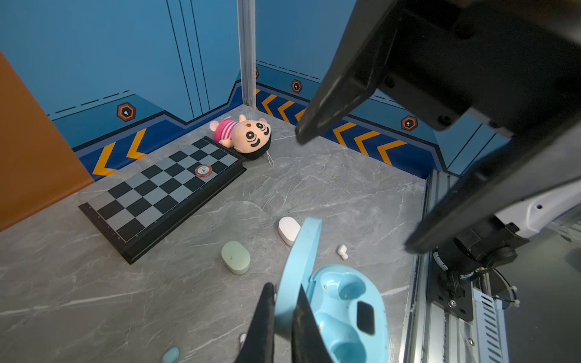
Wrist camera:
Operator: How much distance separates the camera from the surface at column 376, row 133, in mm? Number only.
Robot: 681
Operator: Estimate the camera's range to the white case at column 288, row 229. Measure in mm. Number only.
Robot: 420
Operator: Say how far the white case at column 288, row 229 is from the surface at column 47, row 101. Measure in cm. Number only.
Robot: 53.3
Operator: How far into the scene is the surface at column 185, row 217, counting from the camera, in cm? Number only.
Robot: 44.2
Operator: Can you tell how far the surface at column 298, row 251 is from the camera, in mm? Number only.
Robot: 88
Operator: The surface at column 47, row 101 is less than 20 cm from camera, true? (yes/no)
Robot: no
